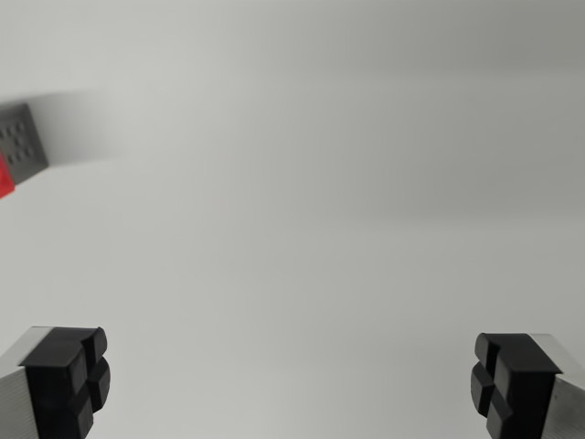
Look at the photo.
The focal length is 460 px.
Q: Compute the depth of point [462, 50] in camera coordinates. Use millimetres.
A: Depth: 360 millimetres.
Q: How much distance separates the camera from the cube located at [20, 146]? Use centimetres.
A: Maybe 36.1 centimetres.
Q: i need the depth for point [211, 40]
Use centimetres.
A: I'd estimate 35.8 centimetres.
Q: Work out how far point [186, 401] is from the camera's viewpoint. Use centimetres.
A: The camera is 48.3 centimetres from point [186, 401].
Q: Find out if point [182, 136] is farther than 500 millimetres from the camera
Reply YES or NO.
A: NO.
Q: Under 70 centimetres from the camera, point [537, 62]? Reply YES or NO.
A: YES.
